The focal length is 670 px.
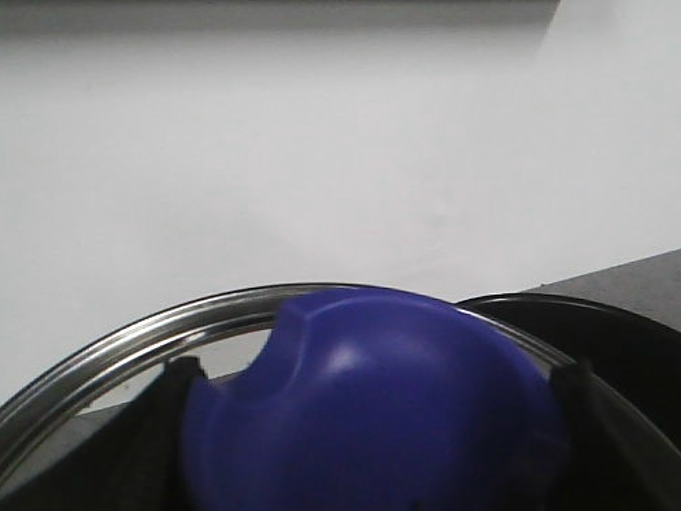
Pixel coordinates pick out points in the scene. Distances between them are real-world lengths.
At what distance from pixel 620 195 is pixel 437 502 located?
62.7cm

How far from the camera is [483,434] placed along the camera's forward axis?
11.4 centimetres

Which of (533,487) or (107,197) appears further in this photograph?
(107,197)

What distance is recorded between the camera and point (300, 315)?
125 mm

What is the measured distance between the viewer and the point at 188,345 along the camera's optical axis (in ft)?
0.619

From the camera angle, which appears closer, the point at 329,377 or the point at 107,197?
the point at 329,377

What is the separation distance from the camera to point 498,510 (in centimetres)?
10.4

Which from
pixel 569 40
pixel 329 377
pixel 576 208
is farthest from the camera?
pixel 576 208

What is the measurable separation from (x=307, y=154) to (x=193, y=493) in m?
0.406

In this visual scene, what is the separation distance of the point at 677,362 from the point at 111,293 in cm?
35.5

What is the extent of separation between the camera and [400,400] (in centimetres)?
11.9

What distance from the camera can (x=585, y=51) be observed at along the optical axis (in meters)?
0.563

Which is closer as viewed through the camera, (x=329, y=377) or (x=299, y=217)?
(x=329, y=377)

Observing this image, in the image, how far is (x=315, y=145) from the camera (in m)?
0.490

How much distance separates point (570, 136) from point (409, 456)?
54.3cm

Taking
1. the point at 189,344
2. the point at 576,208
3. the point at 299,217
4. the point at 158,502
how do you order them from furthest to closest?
1. the point at 576,208
2. the point at 299,217
3. the point at 189,344
4. the point at 158,502

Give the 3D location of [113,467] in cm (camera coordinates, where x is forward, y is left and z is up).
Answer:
(8.8, 2.8, -2.6)

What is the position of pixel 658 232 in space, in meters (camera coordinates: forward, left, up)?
(0.723, -0.347, 0.025)

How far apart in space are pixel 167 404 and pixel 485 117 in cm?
48.4

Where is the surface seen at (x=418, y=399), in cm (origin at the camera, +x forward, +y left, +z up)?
(11.9, -1.4, -2.5)

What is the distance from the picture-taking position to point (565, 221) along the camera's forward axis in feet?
2.126

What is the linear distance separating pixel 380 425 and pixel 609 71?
55.8cm

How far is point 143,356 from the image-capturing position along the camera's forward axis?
0.102 meters
